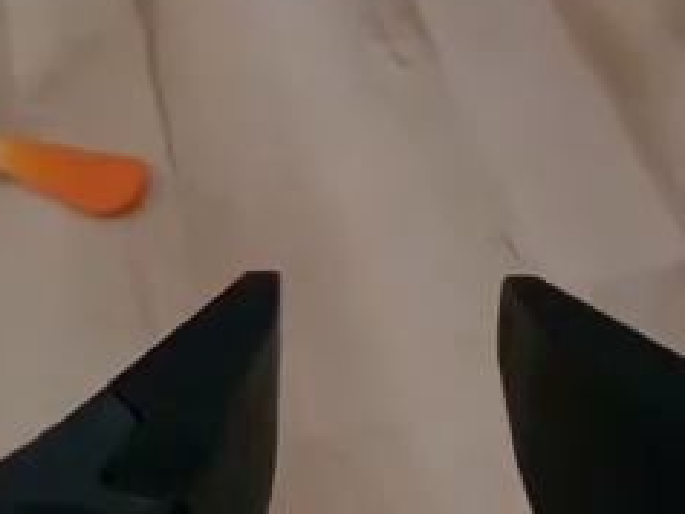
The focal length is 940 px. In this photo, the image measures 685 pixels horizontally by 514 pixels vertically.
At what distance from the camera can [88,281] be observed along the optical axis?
26.5cm

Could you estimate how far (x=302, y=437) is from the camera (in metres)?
0.236

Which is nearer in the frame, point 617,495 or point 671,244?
point 617,495

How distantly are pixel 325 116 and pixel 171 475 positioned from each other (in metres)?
0.235

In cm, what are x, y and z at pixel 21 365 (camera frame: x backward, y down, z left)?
(-25.2, 2.9, 8.6)

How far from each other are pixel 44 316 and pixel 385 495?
10.5cm

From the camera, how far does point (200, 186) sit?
0.916ft

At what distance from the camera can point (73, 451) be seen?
6.6 centimetres

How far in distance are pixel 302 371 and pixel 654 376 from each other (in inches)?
6.71

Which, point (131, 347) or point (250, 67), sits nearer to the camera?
point (131, 347)

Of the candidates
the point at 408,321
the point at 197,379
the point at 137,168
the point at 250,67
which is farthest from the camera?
the point at 250,67

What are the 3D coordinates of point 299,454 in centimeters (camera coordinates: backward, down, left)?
(-23.4, 4.8, 1.1)

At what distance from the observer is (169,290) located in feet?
0.856

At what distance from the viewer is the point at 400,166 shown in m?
0.278

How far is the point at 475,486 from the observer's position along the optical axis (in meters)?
0.227

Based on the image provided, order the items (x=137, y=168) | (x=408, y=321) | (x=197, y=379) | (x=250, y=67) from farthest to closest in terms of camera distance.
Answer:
(x=250, y=67) > (x=137, y=168) > (x=408, y=321) > (x=197, y=379)

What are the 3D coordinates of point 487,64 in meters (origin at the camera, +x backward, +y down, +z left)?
(-0.297, -0.062, -0.046)

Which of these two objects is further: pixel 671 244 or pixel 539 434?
pixel 671 244

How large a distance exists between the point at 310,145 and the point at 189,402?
0.706ft

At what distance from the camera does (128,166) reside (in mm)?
281

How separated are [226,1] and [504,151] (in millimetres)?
114

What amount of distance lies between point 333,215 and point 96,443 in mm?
206

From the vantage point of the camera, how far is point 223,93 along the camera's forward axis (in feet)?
0.980
